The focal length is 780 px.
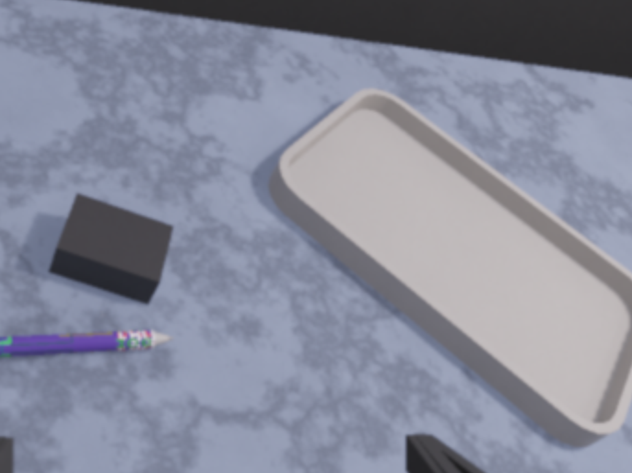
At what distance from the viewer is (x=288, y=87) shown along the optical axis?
0.507 meters

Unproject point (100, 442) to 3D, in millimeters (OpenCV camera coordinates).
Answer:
(-87, 84, 311)

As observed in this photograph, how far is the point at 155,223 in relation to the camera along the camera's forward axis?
0.365 metres

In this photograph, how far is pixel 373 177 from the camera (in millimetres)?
482

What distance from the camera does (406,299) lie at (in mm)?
422

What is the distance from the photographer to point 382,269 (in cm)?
42.0

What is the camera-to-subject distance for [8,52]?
41.8cm

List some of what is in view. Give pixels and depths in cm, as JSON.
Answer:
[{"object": "tray", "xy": [472, 264], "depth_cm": 47.2}, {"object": "block", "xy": [113, 249], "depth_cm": 34.6}]

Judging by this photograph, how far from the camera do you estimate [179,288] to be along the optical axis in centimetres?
37.4

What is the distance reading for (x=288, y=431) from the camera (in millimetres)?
354
